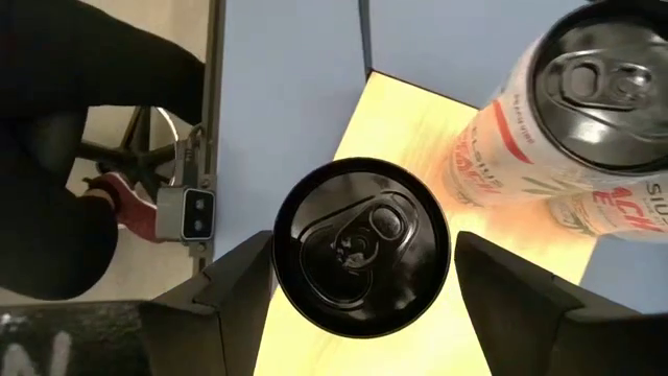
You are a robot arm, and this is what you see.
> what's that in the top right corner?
a Celsius drink can
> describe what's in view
A black gripper is around a can with a black lid over a pale yellow surface on a grey table, with two more cans at the right and a person's dark-clothed legs at the left.
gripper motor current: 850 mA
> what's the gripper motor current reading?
The gripper motor current is 850 mA.
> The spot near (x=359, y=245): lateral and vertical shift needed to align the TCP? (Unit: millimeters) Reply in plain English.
I'd say 4 millimetres to the left and 0 millimetres up.
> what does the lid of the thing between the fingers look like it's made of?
It looks like shiny black metal.
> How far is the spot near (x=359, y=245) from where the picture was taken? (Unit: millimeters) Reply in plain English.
Maybe 109 millimetres.
